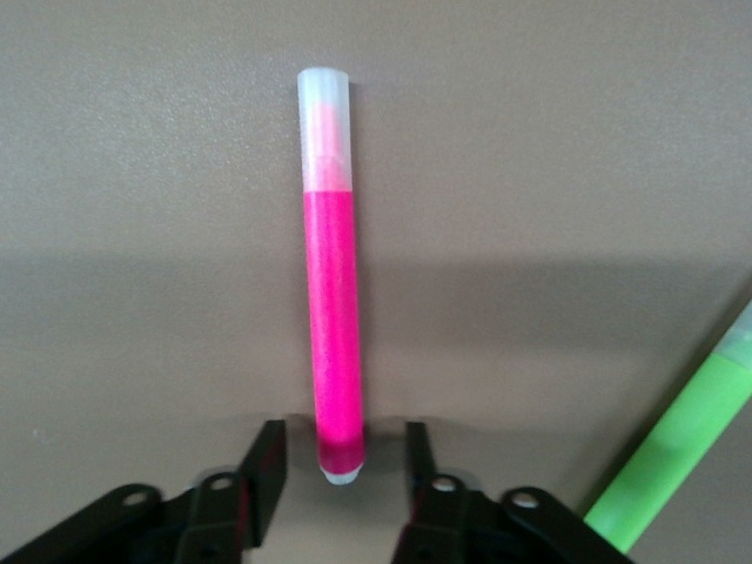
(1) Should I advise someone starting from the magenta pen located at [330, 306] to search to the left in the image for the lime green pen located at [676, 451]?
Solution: no
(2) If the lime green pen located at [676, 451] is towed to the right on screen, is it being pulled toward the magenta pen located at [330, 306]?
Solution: no
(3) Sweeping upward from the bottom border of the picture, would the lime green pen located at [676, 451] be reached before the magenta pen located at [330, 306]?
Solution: yes
